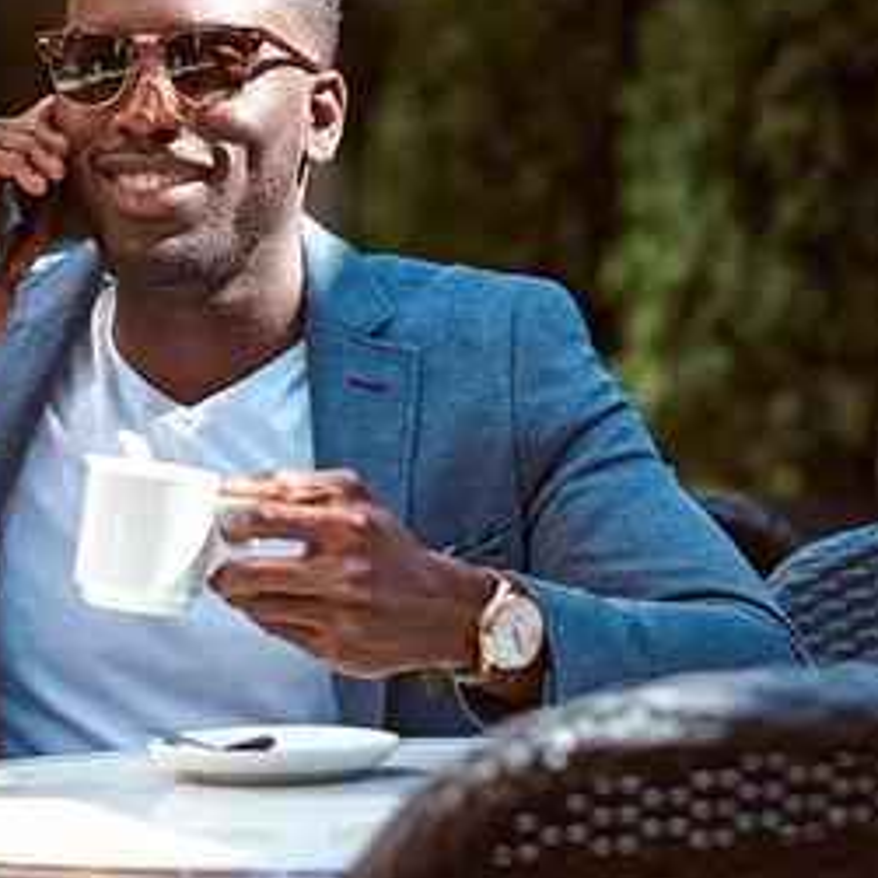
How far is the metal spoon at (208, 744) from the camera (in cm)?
237.1
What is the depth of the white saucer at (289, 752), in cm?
234.8
